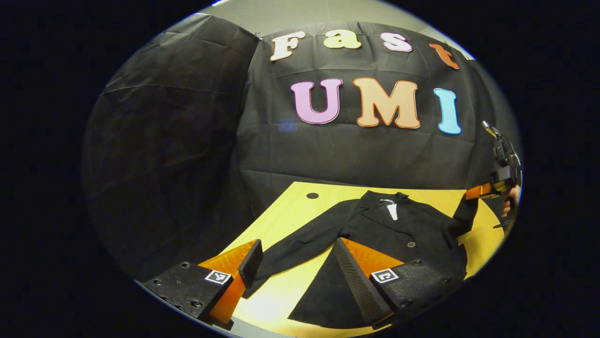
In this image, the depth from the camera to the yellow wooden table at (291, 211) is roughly 469 mm.
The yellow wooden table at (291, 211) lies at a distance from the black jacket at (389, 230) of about 308 mm.
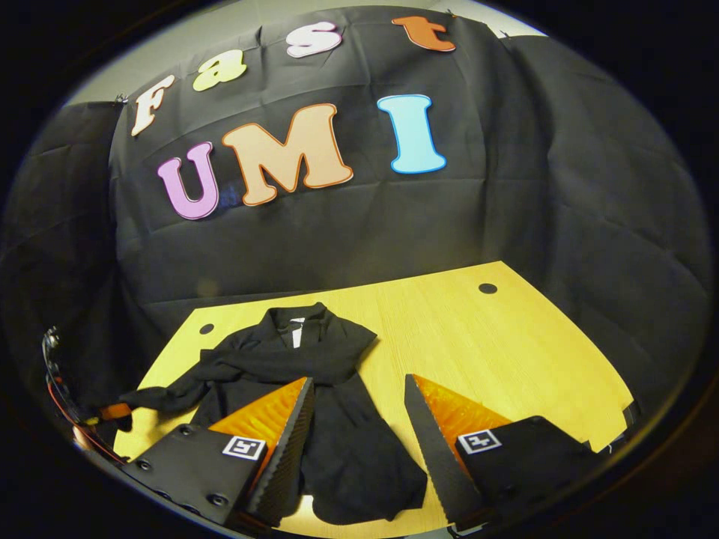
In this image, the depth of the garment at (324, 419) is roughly 294 mm.
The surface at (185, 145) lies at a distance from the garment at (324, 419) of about 953 mm.
